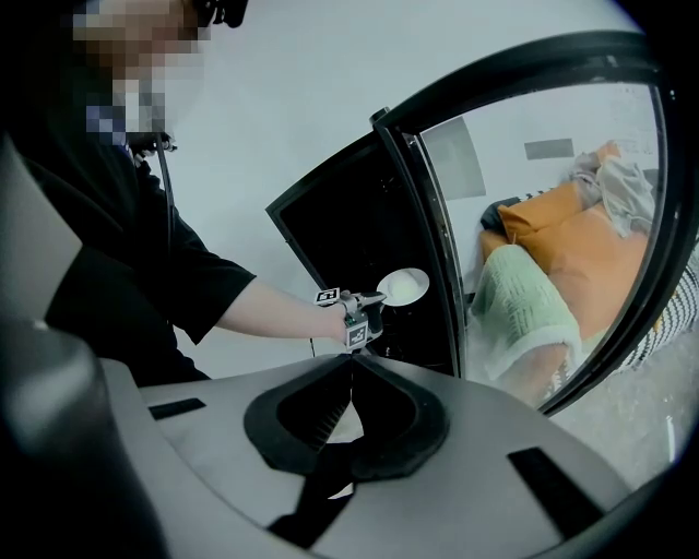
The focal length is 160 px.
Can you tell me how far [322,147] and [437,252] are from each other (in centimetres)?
77.0

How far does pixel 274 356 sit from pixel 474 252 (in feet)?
3.91

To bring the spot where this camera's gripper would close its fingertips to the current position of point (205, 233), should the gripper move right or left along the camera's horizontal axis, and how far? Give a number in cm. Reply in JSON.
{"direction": "left", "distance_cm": 58.2}

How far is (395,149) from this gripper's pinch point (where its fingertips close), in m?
0.26

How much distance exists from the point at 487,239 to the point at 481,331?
1.403ft

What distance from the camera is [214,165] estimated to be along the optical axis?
0.56m

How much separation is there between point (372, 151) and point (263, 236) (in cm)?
68.2

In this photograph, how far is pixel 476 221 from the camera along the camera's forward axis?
2.267ft

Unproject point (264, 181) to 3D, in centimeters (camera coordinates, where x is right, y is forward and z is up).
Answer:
(-45.9, 75.6, 50.4)

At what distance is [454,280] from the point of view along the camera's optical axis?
0.29 meters

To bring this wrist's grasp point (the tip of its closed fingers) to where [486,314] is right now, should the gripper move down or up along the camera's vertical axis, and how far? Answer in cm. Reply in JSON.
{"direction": "down", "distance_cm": 10.4}

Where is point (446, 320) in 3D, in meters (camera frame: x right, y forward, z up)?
(0.229, 0.358, -0.107)

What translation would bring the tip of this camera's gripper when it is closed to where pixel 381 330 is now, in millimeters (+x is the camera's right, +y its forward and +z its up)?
(86, 297, -85)

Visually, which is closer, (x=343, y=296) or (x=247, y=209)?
(x=343, y=296)

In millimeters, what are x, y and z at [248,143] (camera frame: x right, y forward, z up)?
(-559, 673, 725)

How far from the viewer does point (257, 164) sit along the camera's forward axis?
2.361ft

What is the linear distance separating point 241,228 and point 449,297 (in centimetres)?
83.3

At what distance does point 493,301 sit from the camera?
0.47 m

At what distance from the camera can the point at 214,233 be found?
1.853ft

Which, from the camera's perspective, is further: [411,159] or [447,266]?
[447,266]

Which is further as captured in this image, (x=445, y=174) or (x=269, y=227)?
(x=269, y=227)

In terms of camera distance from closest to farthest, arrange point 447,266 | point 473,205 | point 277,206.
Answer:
point 447,266 < point 277,206 < point 473,205

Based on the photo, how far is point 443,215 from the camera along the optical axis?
23.2cm

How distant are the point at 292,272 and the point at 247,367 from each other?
1.717ft

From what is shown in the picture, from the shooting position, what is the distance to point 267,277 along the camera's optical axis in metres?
0.75

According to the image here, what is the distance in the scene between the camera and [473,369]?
0.60 m

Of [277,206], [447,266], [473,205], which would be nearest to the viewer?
[447,266]
